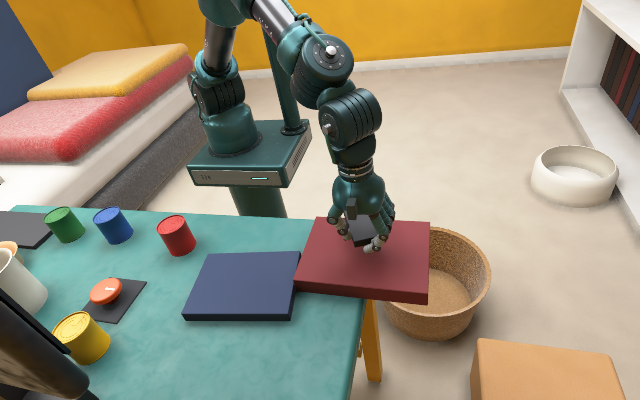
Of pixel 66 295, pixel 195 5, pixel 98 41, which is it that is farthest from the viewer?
pixel 195 5

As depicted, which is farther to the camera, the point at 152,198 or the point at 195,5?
the point at 195,5

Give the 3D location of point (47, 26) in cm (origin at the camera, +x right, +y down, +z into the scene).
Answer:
(-223.6, -142.3, 300.4)

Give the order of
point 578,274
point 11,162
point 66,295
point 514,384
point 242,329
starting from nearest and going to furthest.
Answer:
point 242,329
point 66,295
point 514,384
point 578,274
point 11,162

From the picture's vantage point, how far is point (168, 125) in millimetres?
2591

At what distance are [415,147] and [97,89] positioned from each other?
6.596 ft

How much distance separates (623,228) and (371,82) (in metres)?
2.310

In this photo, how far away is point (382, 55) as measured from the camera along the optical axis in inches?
141.22

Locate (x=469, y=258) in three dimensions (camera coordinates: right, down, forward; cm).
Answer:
(60.0, 23.5, 146.9)

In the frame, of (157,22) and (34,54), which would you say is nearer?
(34,54)

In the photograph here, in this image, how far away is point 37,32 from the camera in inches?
115.37

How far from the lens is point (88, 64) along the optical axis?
8.702ft

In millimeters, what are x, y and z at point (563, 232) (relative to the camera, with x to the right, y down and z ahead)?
(1127, 150, 1696)

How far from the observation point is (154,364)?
67.6 centimetres

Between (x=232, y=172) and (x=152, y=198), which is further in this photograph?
(x=152, y=198)

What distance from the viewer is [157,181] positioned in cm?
242.4

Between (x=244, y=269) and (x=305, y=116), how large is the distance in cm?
243.4

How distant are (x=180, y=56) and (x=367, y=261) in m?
2.517

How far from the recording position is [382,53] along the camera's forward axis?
3.575 meters

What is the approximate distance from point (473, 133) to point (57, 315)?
2413mm

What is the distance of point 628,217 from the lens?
1.690 meters

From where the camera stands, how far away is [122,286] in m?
0.835

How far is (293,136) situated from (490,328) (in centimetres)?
103.7
